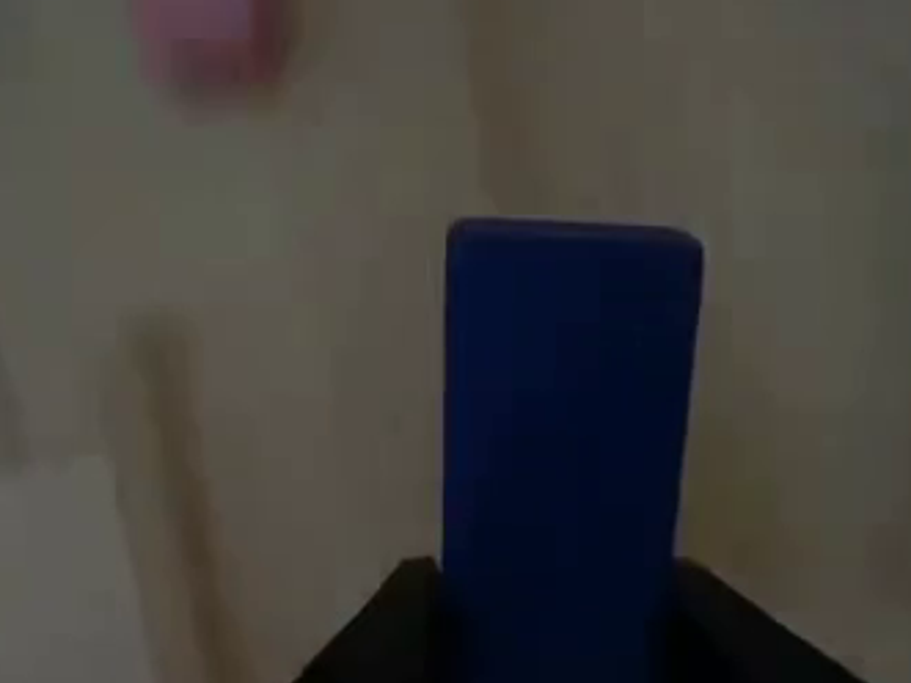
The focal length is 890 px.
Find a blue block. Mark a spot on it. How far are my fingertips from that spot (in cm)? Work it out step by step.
Where the fingertips would meet: at (556, 610), depth: about 11.0 cm
Blue block: at (571, 422), depth: about 9.1 cm
Forward = object depth - fingertip depth = 9.1 - 11.0 = -1.9 cm
Right of the fingertips: about 0.0 cm
Down from the fingertips: about -2.2 cm
Distance = sqrt(forward^2 + right^2 + down^2) = sqrt((-1.9)^2 + 0.0^2 + (-2.2)^2) = 2.9 cm
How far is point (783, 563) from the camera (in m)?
0.170
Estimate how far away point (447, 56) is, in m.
0.175
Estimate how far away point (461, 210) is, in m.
0.177
